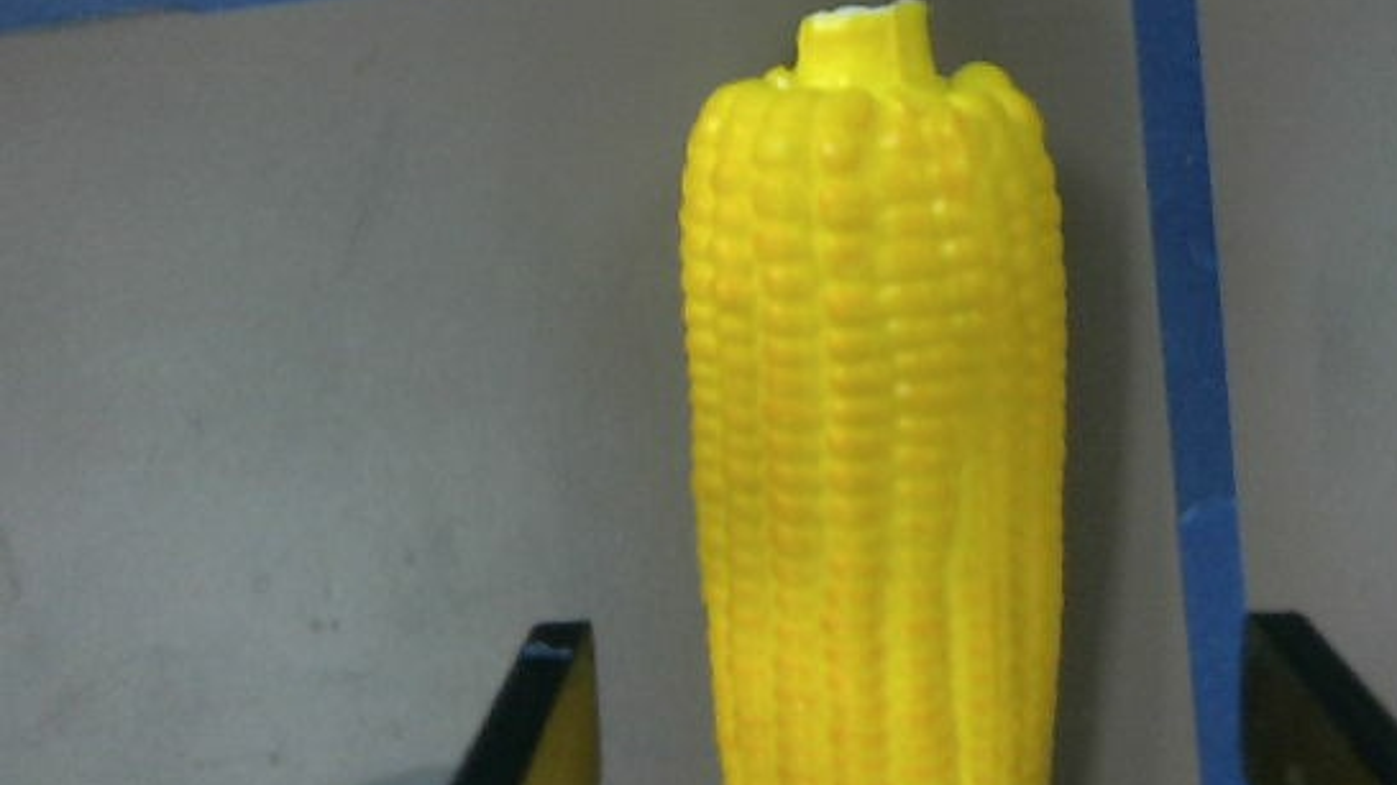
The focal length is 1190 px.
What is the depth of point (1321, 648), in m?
0.136
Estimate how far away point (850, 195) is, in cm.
14.0
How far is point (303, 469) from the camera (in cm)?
18.7
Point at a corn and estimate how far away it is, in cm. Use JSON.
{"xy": [873, 239], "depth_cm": 14.0}
